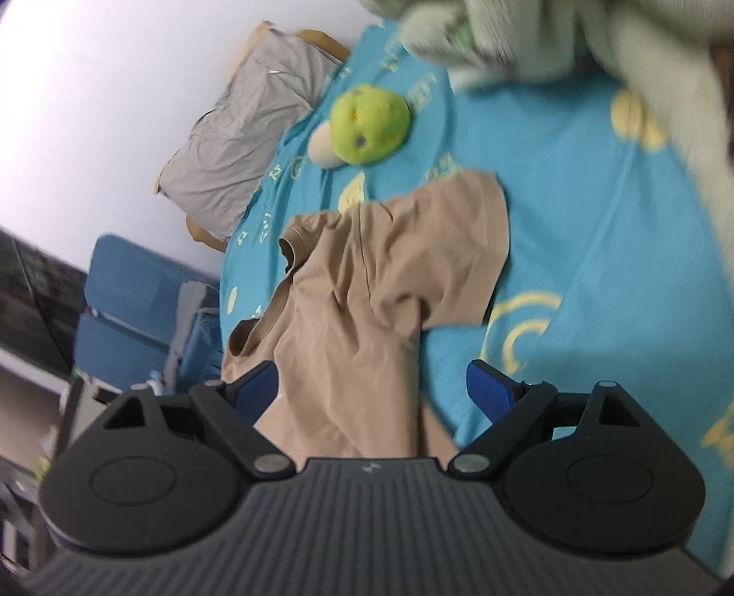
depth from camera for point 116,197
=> 1.02 m
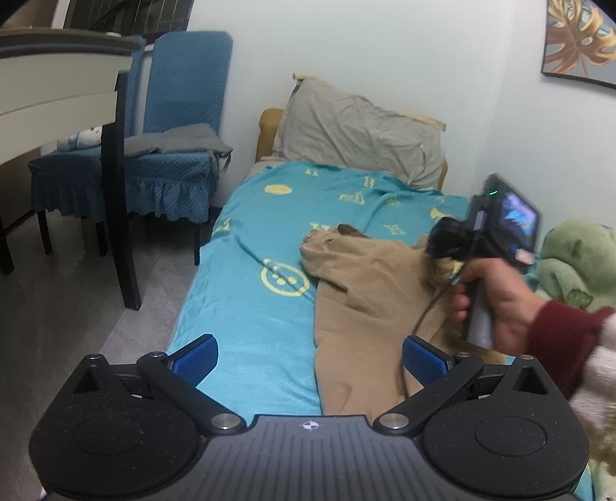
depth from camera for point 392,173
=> 1.02 m
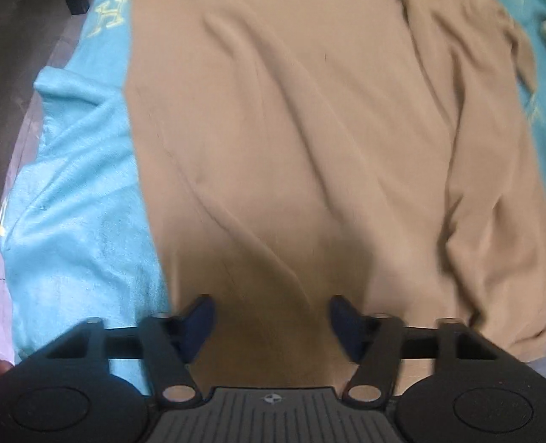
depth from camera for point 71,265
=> 0.17 m
